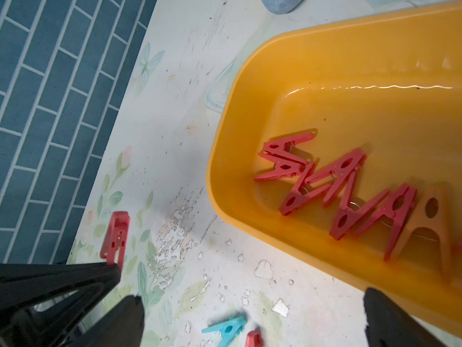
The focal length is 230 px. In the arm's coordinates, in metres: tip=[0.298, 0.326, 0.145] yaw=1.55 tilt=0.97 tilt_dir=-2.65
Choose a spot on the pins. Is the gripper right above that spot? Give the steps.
Pins: at (346, 198)
Where the gripper would land: (337, 279)
Gap right in the picture: about 0.019 m
Gap up in the picture: about 0.060 m
Picture right, in the arm's axes = (cos(yaw), sin(yaw)) = (cos(1.55), sin(1.55)) = (0.021, 1.000)
Picture up, in the arm's axes = (-sin(yaw), cos(yaw)) = (-1.000, 0.021)
Move = gap right * picture right + gap up * picture up = 0.019 * (0.021, 1.000) + 0.060 * (-1.000, 0.021) = (-0.060, 0.020) m
Target = tip + move = (0.298, 0.326) + (-0.060, 0.020) = (0.238, 0.346) m
Distance to move = sqrt((-0.060)^2 + 0.020^2) = 0.063 m
Lined up (within 0.02 m)? 0.063 >= 0.02, so no
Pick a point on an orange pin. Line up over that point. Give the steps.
Orange pin: at (430, 220)
Where the gripper would land: (337, 279)
Gap right in the picture: about 0.072 m
Gap up in the picture: about 0.040 m
Picture right, in the arm's axes = (cos(yaw), sin(yaw)) = (cos(1.55), sin(1.55)) = (0.021, 1.000)
Picture up, in the arm's axes = (-sin(yaw), cos(yaw)) = (-1.000, 0.021)
Move = gap right * picture right + gap up * picture up = 0.072 * (0.021, 1.000) + 0.040 * (-1.000, 0.021) = (-0.038, 0.073) m
Target = tip + move = (0.298, 0.326) + (-0.038, 0.073) = (0.260, 0.399) m
Distance to move = sqrt((-0.038)^2 + 0.073^2) = 0.082 m
Lined up already (within 0.02 m)? 0.082 >= 0.02, so no
